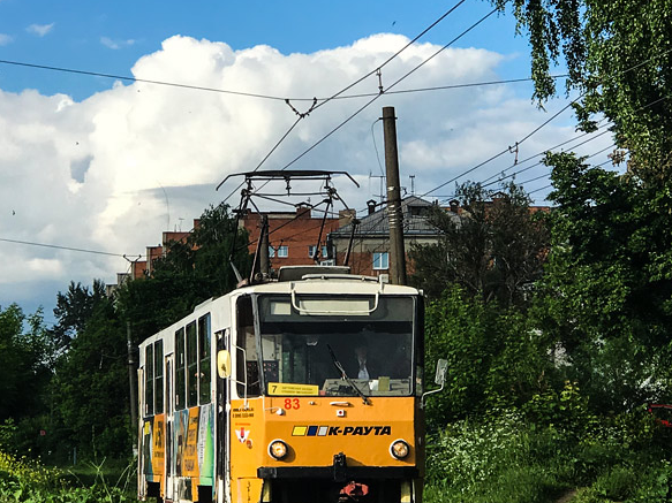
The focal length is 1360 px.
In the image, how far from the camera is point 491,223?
71.8 m

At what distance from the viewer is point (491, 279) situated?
236 feet

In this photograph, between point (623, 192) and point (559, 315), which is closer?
point (623, 192)

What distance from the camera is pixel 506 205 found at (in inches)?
2851

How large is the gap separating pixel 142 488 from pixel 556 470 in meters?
7.82

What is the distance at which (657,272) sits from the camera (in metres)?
24.2

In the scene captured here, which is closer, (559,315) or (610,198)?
(610,198)

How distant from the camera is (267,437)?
16076 millimetres

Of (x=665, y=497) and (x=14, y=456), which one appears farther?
(x=14, y=456)

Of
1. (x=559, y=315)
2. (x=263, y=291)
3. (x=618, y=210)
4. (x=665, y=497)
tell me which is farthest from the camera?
(x=559, y=315)

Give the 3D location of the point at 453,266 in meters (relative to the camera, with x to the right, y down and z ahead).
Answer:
(6.19, 0.79, 71.62)

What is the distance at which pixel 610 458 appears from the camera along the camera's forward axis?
2594 cm

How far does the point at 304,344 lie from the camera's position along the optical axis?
16.6 meters

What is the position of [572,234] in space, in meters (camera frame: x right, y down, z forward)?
(4.33, -0.32, 24.92)

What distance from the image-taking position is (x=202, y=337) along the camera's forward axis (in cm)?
1869

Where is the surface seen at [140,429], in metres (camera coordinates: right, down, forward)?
(-3.81, 3.48, 26.63)

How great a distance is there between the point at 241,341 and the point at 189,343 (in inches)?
132

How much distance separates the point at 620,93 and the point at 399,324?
7.42 meters

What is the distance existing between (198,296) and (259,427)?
63479mm

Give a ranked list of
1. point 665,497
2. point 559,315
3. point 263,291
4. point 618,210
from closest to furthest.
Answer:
point 263,291, point 665,497, point 618,210, point 559,315

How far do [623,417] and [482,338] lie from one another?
3.85 meters

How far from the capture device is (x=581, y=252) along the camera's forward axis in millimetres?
24826

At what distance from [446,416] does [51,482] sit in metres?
9.24
